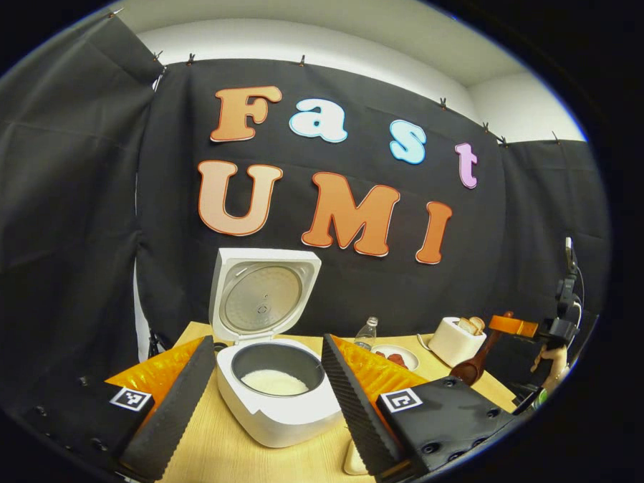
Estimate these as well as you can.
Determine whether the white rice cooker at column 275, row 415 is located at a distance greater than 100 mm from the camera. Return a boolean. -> true
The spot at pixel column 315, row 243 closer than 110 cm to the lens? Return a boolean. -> true
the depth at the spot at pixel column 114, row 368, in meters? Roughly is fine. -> roughly 0.53 m
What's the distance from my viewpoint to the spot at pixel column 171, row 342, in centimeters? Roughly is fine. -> roughly 88 cm
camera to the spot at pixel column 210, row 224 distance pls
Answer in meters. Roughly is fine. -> roughly 0.81 m
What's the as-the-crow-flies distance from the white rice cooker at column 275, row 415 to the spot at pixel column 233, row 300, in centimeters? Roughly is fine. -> roughly 26 cm
